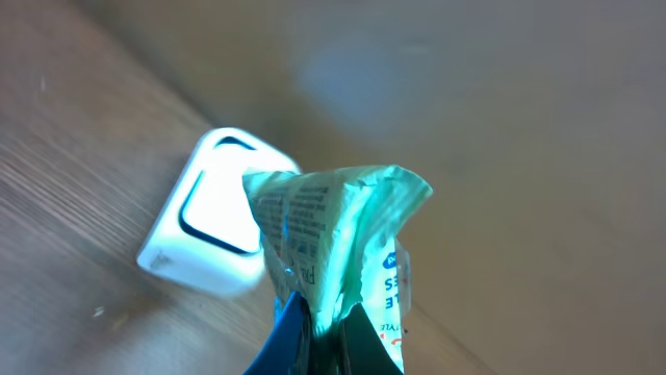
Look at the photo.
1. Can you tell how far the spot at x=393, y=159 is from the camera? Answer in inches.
12.0 inches.
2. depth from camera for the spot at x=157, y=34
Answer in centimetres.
33.3 centimetres.
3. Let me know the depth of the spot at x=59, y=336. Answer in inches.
9.2 inches.
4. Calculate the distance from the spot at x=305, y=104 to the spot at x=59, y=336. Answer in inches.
10.1 inches.
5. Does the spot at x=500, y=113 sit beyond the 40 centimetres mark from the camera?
No.
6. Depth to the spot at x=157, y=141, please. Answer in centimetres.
31.8 centimetres.
